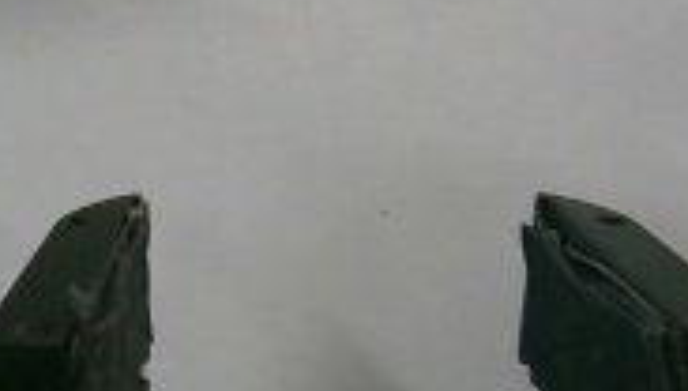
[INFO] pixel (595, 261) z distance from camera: 0.086 meters.
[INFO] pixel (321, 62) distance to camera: 0.187 meters.
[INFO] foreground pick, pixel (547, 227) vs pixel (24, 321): Pixel (24, 321).
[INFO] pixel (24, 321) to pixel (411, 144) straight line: 0.112 meters.
